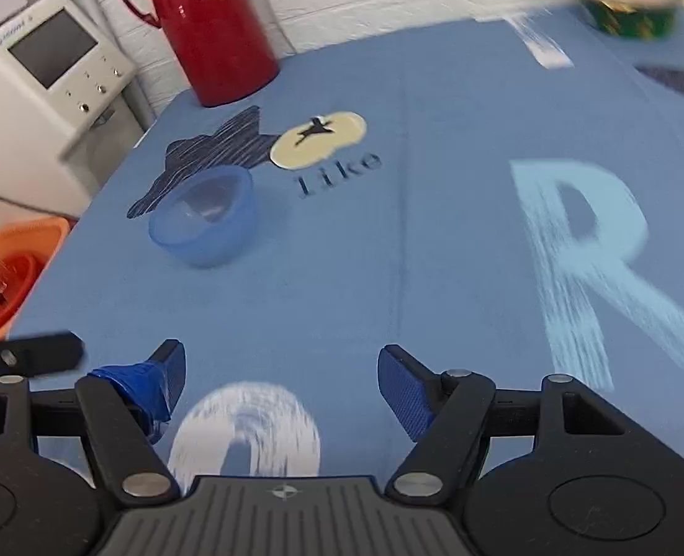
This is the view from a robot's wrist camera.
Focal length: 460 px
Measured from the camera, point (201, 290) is 0.368 m away.
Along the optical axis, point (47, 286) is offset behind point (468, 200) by 0.097 m.
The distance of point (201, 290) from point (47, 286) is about 0.227 m.
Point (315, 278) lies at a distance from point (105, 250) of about 0.262 m.
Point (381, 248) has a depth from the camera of 0.343 m.
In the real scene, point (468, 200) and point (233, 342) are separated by 0.206 m, point to point.
